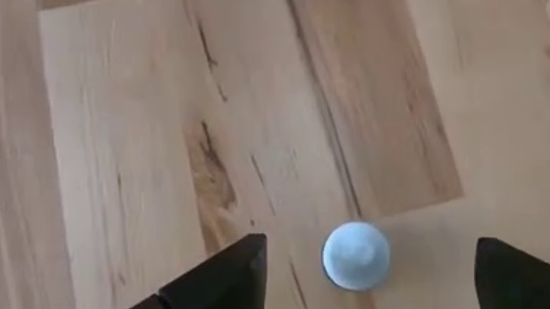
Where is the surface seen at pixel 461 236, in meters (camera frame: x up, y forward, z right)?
(-0.027, 0.149, 0.062)

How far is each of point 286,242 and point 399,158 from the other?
4.7 cm

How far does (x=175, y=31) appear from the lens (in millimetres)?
178

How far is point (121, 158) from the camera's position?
16.9cm

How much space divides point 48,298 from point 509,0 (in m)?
0.190

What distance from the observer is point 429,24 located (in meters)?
0.168

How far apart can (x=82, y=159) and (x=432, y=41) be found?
0.129 meters

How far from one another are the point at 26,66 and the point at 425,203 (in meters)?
0.148

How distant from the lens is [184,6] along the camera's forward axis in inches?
7.09

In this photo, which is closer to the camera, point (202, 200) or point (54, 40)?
point (202, 200)

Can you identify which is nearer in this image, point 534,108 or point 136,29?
point 534,108

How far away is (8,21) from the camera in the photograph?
186mm

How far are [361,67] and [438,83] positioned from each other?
28 mm

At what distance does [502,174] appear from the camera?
152 millimetres

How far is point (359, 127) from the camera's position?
16.2 cm

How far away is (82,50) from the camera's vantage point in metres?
0.180

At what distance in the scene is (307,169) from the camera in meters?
0.160

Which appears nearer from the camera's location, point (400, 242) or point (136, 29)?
point (400, 242)

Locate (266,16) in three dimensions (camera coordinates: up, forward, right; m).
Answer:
(0.050, 0.176, -0.002)

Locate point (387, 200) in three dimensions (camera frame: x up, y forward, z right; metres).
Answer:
(-0.015, 0.155, 0.038)

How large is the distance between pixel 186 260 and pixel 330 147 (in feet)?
0.198
